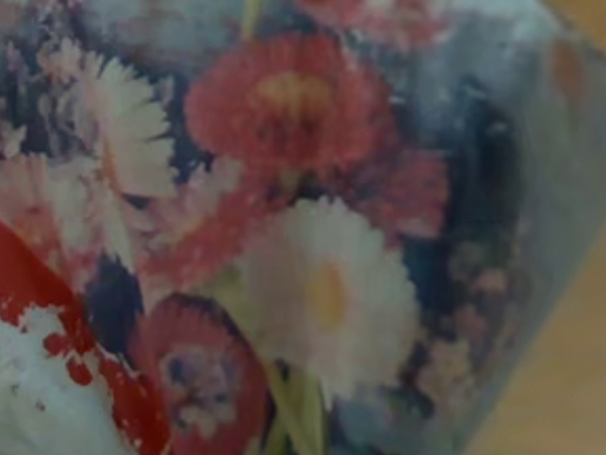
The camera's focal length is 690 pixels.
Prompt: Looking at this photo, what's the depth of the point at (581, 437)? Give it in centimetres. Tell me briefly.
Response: Depth: 36.8 centimeters.

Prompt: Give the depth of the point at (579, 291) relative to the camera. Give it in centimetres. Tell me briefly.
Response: It's roughly 35.9 centimeters from the lens.

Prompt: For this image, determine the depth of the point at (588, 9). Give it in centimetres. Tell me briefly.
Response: That's 34.7 centimeters.

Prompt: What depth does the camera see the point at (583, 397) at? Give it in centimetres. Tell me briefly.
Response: Roughly 36.6 centimeters.

